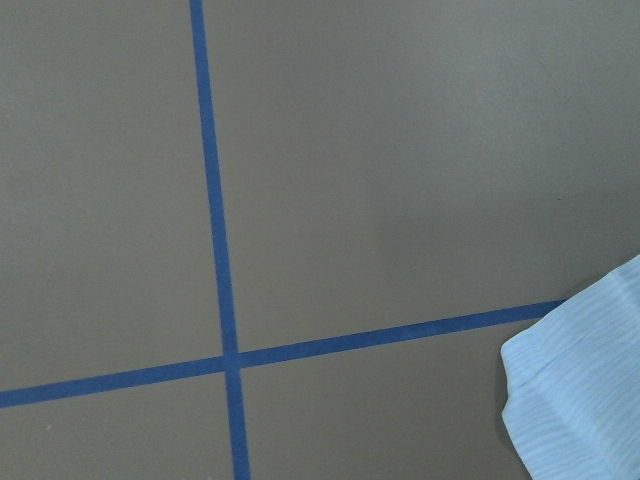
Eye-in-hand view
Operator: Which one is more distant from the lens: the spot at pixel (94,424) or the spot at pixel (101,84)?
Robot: The spot at pixel (101,84).
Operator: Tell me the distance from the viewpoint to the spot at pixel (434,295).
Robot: Around 32.4 centimetres.
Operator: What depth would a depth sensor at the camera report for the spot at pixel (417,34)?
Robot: Around 38.1 centimetres.
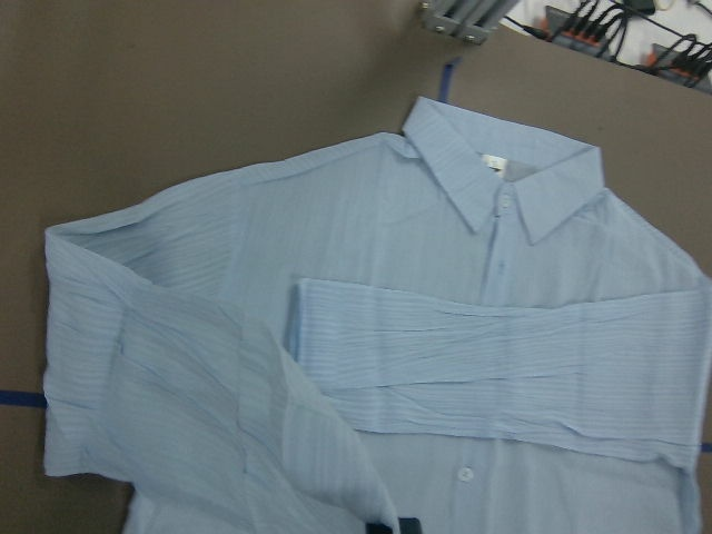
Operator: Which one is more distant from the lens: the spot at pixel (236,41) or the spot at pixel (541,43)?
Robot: The spot at pixel (541,43).
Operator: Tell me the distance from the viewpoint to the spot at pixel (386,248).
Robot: Around 46.2 centimetres.
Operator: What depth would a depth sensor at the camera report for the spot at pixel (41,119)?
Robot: Around 39.2 centimetres.
